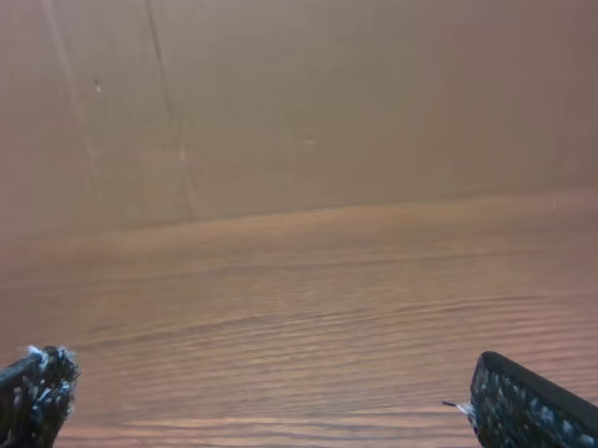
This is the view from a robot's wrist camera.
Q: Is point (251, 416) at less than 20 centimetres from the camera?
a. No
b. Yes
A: a
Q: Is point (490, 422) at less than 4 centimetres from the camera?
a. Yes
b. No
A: b
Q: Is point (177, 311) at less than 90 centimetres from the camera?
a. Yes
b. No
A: a
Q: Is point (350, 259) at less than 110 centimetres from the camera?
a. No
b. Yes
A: b
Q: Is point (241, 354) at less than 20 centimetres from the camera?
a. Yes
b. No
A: b
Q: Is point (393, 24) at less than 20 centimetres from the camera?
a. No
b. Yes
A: a
